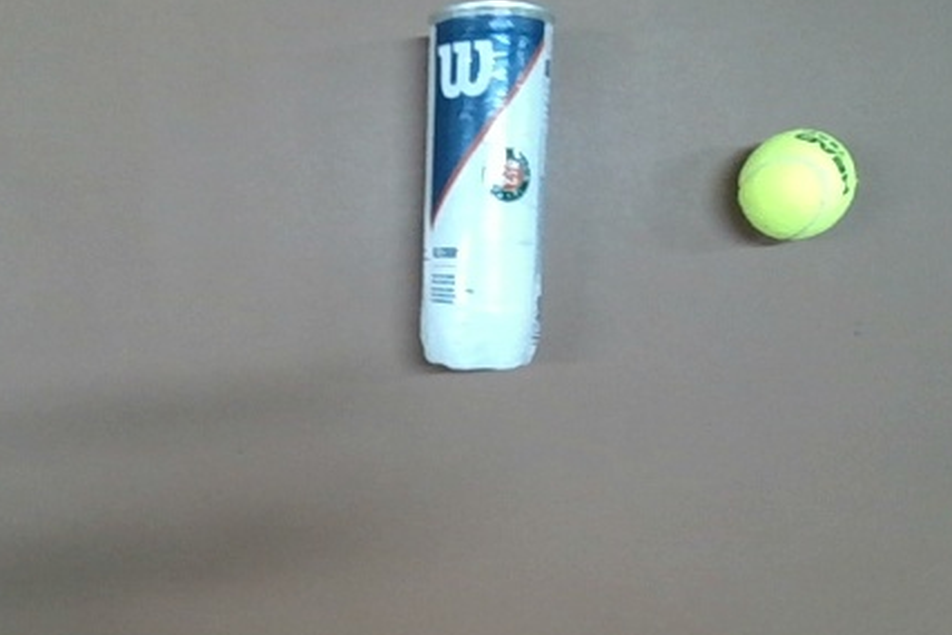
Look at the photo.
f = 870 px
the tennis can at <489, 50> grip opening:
69 mm.
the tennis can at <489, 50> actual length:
210 mm.
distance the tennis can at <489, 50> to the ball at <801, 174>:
203 mm.
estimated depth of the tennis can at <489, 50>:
487 mm.
